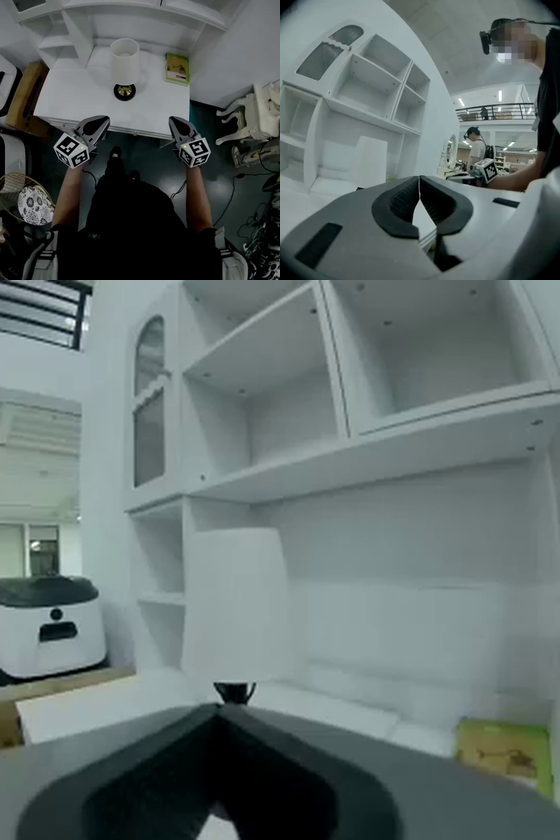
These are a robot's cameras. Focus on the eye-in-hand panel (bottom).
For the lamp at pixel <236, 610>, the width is 12.5 cm.
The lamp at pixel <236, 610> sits 34.8 cm from the camera.
